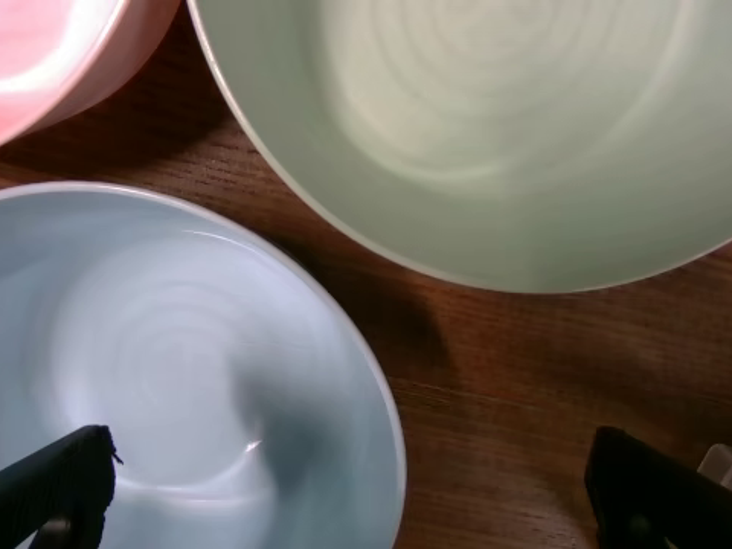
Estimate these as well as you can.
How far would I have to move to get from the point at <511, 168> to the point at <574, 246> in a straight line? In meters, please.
0.036 m.
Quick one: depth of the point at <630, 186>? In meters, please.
0.111 m.
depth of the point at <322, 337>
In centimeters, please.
14.0 cm.
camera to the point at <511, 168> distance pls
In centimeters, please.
12.9 cm.
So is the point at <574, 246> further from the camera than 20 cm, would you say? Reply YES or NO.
NO.
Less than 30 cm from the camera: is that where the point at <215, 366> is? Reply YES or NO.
YES.
